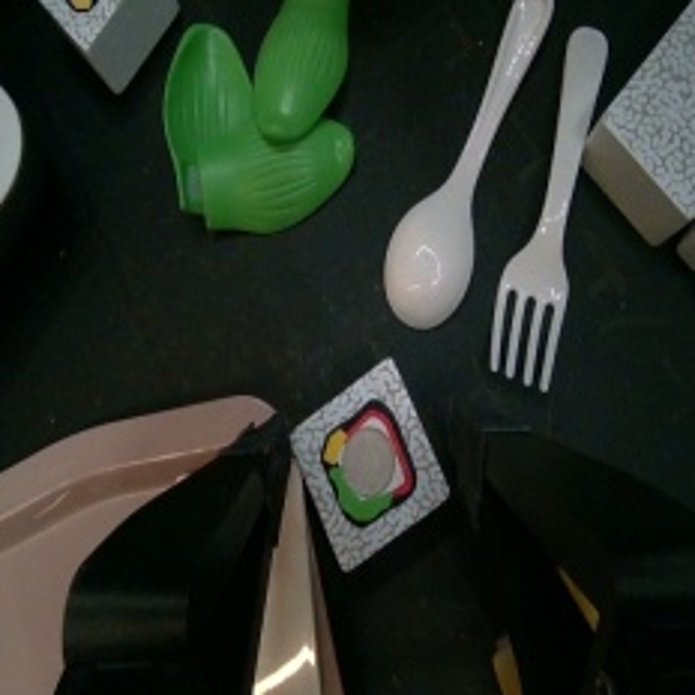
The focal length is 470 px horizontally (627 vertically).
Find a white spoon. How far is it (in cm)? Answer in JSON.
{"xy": [456, 199], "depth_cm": 16.1}
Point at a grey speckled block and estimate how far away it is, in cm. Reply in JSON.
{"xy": [675, 139], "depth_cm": 14.1}
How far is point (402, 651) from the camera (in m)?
0.15
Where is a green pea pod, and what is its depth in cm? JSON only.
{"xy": [262, 124], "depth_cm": 16.7}
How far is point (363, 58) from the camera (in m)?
0.18
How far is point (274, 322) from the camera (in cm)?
16.9
